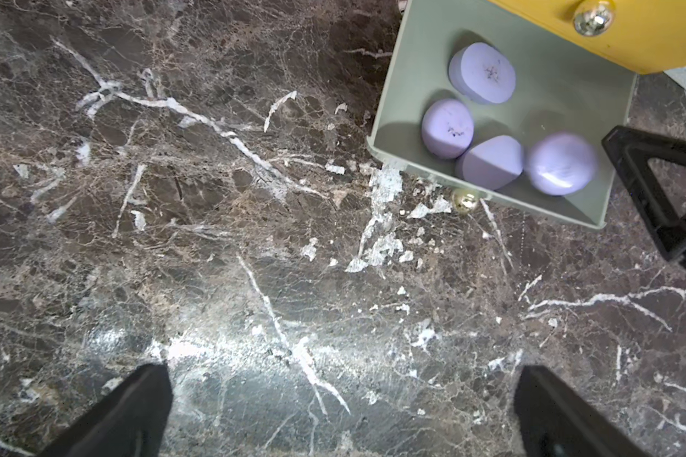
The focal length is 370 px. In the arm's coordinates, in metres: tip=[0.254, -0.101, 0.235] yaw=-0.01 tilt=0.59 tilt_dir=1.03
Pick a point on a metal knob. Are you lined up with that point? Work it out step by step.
Metal knob: pixel (593, 14)
Where the gripper would land: (255, 249)
Offset right in the image ~ 0.189 m
Offset up in the image ~ 0.147 m
Image right, in the arm's axes = (cos(yaw), sin(yaw)) = (cos(-0.01), sin(-0.01)) = (1.000, -0.010)
Image up, in the arm's axes = (-sin(yaw), cos(yaw)) = (0.010, 1.000)
Move = offset right * image right + offset up * image up = 0.189 * (1.000, -0.010) + 0.147 * (0.010, 1.000) = (0.190, 0.145) m
New position = tip + move = (0.254, -0.101) + (0.190, 0.145) = (0.444, 0.044) m
Length of the move = sqrt(0.190**2 + 0.145**2) = 0.239 m
Lined up (within 0.02 m)? 0.239 >= 0.02, so no
